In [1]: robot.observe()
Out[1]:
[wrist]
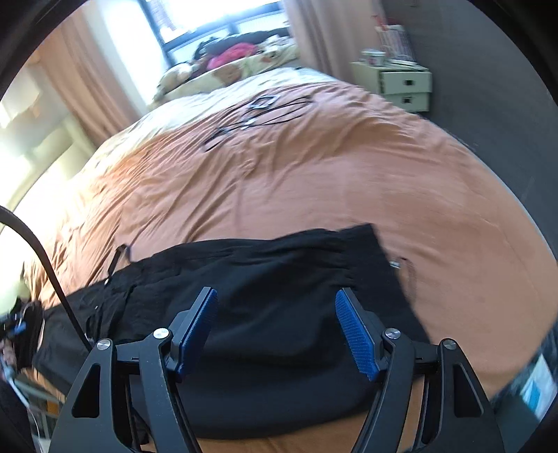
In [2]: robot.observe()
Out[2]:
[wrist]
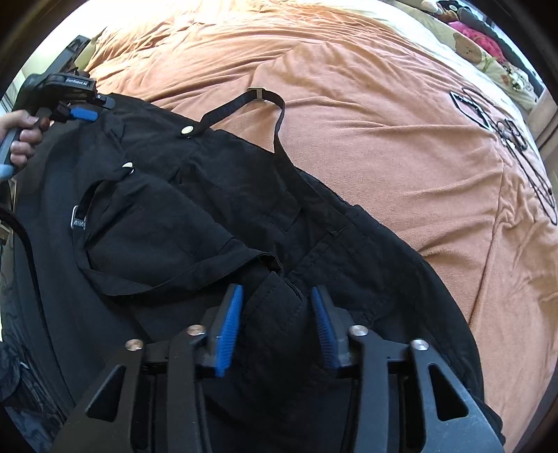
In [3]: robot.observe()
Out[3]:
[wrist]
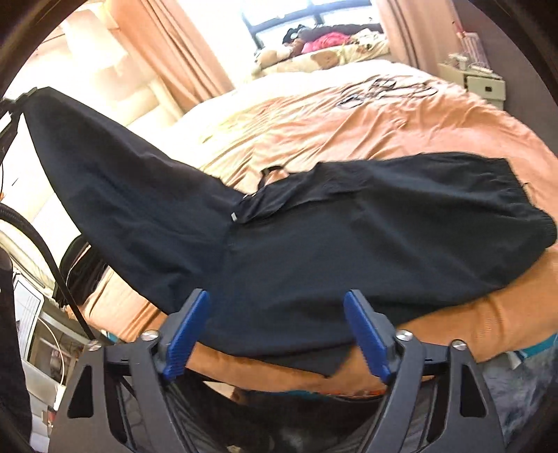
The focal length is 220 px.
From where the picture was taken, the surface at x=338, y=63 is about 43.0 inches away.
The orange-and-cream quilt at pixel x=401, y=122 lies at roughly 16.6 inches from the camera.
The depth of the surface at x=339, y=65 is 43.2 inches.
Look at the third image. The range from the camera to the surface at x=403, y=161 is 10.6 inches.
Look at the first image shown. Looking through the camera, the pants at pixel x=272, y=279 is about 9.0 inches away.
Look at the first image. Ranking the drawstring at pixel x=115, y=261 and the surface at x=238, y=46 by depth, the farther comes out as the surface at x=238, y=46.
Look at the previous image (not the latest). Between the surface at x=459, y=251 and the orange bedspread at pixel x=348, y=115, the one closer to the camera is the surface at x=459, y=251.
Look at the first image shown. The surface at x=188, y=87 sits 44.2 inches from the camera.
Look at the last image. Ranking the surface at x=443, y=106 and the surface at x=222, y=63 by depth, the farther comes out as the surface at x=222, y=63.
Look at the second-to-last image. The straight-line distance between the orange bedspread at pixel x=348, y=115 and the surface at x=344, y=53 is 7.0 inches.
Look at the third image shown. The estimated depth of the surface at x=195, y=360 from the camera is 14.1 inches.
